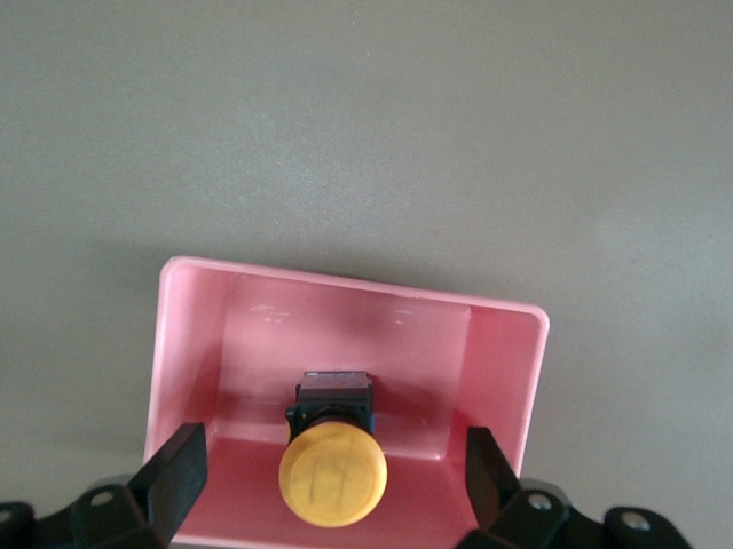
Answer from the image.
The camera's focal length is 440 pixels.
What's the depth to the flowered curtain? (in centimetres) I can't find the flowered curtain in this picture.
Tell me which of the point at (x=46, y=477) and the yellow button is more distant from the lens. The point at (x=46, y=477).
